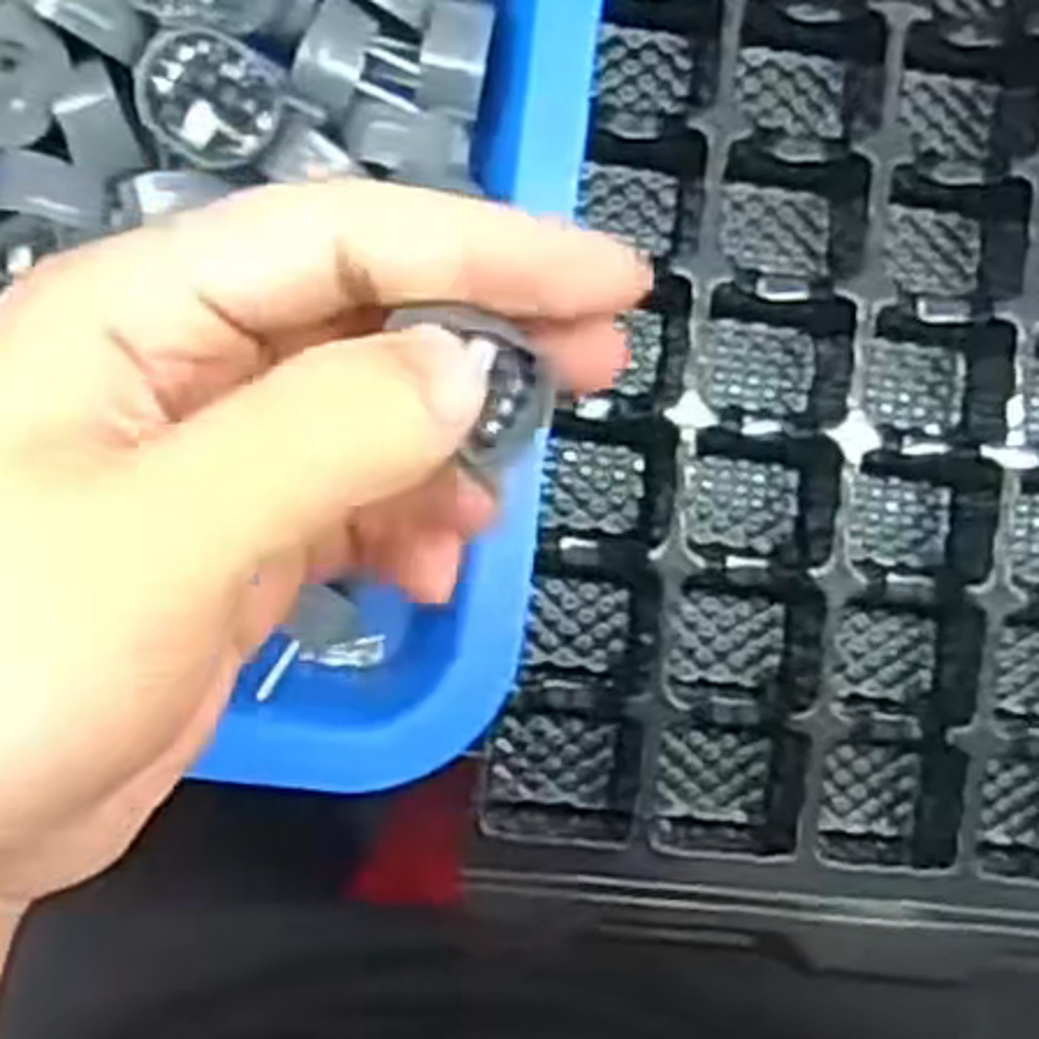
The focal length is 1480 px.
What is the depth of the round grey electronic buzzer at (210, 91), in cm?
31.1
